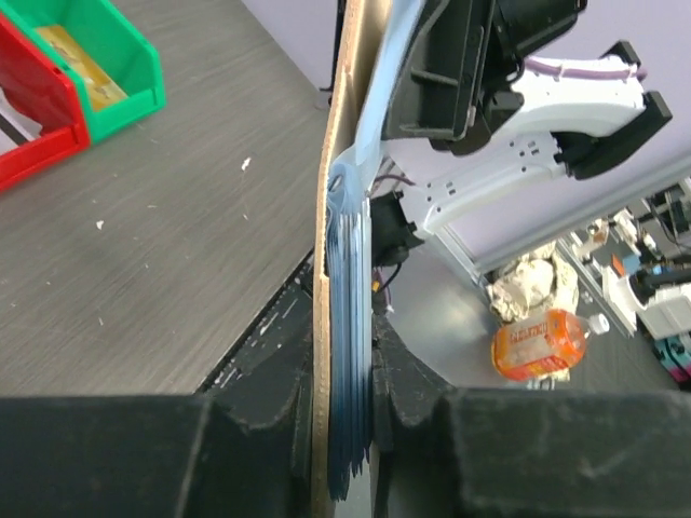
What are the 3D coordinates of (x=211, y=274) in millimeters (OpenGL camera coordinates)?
(-158, -18, -550)

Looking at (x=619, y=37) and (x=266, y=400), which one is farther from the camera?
(x=619, y=37)

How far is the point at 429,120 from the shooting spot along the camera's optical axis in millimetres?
221

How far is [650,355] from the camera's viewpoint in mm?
4310

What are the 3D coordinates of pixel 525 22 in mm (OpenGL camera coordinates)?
(108, 143, -278)

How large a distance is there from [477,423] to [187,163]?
24.25 inches

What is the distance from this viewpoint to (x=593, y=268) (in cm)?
142.5

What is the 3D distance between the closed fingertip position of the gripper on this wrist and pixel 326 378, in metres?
0.050

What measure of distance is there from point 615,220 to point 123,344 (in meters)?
1.268

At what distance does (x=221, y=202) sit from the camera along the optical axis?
1.993ft

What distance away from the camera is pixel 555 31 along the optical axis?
0.292 m

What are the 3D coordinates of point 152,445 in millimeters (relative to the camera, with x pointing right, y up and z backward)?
(-13, -13, -32)

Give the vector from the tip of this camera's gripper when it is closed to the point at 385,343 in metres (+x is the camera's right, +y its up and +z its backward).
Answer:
(0.010, -0.001, 0.040)

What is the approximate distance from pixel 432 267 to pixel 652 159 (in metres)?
0.398

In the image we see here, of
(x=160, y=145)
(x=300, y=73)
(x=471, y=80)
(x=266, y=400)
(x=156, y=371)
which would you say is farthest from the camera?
(x=300, y=73)

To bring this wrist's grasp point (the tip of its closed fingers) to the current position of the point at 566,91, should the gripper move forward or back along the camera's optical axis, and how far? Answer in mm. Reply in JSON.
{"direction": "forward", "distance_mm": 242}

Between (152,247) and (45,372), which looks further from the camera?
(152,247)

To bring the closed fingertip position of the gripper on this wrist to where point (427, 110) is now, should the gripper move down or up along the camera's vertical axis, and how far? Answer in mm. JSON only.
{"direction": "up", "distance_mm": 89}

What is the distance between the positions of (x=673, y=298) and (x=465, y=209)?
4412mm

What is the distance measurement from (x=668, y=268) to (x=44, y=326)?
1465 millimetres

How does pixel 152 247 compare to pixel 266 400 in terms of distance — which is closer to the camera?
pixel 266 400

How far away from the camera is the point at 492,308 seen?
3.093 feet

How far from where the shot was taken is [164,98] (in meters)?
0.573

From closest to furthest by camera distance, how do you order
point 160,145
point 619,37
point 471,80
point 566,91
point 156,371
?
point 471,80 → point 566,91 → point 156,371 → point 160,145 → point 619,37

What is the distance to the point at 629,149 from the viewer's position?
1.593 ft

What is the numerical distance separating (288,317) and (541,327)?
1.530 ft

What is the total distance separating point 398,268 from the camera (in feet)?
2.354
